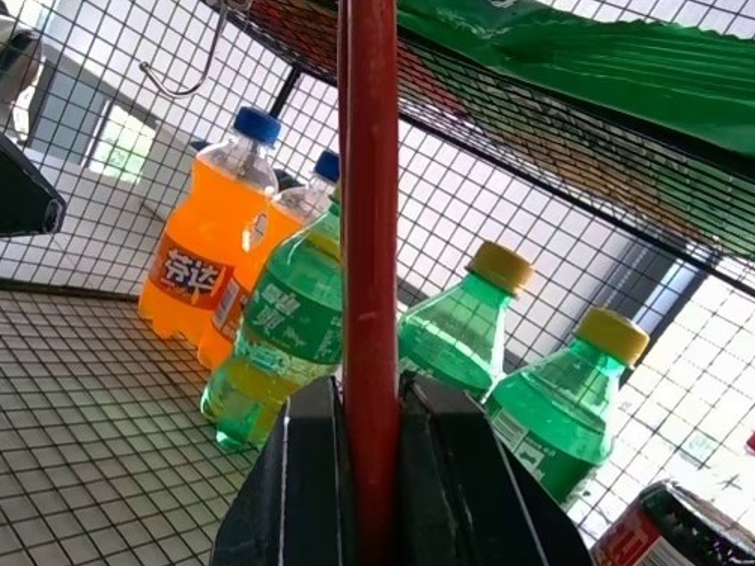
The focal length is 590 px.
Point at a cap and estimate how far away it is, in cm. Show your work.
Position in the image: (614, 333)
Edges: (584, 317), (642, 350)
Size in the image = sqrt((642 - 584)**2 + (350 - 317)**2) = 67 px
Actual size ~ 2.9 cm
Distance = focal length * actual size / size in the image = 590 * 2.9 / 67 = 25.5 cm
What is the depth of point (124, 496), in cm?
24.5
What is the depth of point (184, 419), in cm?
31.8
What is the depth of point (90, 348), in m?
0.334
